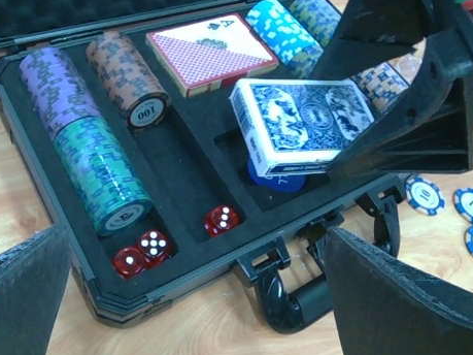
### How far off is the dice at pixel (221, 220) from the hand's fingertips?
approx. 0.145 m

